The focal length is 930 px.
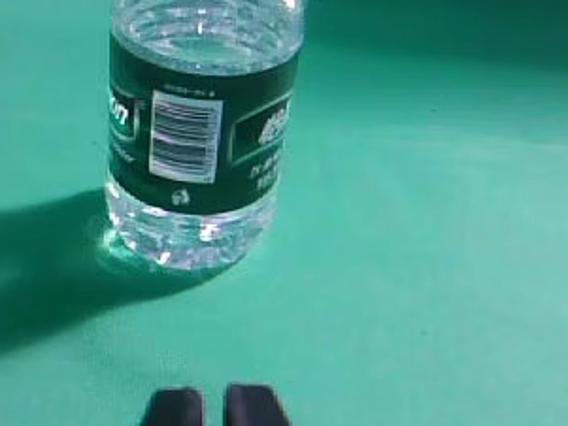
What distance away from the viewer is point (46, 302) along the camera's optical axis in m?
0.297

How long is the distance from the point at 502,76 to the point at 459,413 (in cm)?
21.0

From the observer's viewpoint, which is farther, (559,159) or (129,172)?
(559,159)

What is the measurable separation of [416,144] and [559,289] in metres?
0.090

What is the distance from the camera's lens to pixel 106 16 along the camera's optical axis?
447 millimetres

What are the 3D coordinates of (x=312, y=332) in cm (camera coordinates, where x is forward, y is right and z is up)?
(30.3, 0.9, -3.9)

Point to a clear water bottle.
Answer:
(206, 74)

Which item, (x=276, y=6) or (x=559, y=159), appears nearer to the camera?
(x=276, y=6)

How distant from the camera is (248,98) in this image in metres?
0.270

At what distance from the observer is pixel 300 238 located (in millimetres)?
338

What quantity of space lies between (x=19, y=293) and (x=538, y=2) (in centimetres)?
33.7

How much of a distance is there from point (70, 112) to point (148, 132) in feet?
0.382

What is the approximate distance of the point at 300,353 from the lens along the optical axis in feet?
0.968

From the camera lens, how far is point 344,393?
0.936ft

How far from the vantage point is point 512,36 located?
0.478 metres

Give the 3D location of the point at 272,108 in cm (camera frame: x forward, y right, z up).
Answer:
(28.1, -0.3, 3.2)

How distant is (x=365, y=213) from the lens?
354 millimetres
